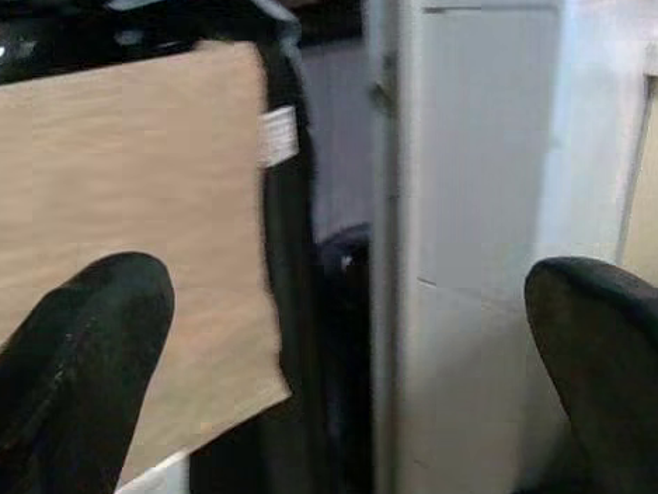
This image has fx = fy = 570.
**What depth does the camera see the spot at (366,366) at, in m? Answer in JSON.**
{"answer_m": 0.734}

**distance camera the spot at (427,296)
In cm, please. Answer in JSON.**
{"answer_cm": 59.6}

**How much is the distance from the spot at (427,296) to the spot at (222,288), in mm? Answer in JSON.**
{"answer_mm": 258}

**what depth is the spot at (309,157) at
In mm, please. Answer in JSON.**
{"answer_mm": 474}

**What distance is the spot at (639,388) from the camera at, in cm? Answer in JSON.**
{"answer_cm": 7.3}

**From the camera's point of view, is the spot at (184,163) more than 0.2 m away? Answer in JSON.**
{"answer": true}

